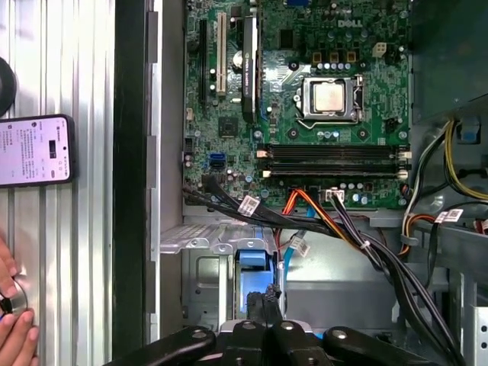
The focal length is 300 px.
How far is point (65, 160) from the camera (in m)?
0.343
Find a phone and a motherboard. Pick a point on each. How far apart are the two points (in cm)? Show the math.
Phone: pixel (36, 144), depth ≈ 34.5 cm
Motherboard: pixel (297, 83), depth ≈ 32.9 cm
Gap in the image plane ≈ 30.5 cm
Depth gap = 34.5 − 32.9 = 1.6 cm
Straight-line distance = √(gap in the image plane² + depth gap²) = √(30.5² + 1.6²) = 30.5 cm
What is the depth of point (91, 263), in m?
0.356
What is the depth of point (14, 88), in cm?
35.7
